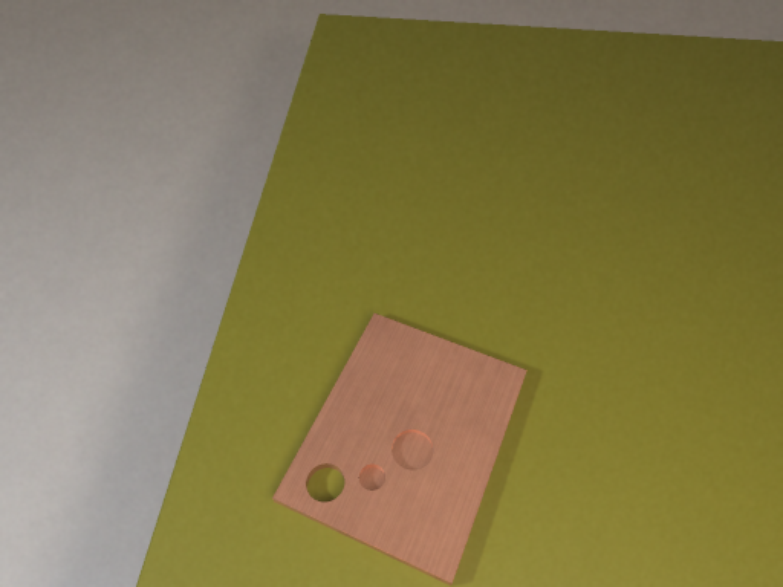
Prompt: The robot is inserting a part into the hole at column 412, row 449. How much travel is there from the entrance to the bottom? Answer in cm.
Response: 0.5

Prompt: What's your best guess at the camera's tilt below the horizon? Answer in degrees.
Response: 55

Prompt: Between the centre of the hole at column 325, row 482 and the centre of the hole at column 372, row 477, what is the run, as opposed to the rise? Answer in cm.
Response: 3.2

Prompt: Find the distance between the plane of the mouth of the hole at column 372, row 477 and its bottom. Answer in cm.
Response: 0.7

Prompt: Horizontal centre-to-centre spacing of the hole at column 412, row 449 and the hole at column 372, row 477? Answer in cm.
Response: 3.4

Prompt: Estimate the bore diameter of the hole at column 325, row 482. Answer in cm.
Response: 2.6

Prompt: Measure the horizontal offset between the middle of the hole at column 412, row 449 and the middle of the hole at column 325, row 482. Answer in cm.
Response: 6.4

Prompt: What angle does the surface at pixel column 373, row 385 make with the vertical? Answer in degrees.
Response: 90

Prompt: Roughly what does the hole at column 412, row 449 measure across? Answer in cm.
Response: 3.0

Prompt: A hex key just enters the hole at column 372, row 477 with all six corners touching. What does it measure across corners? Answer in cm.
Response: 1.8

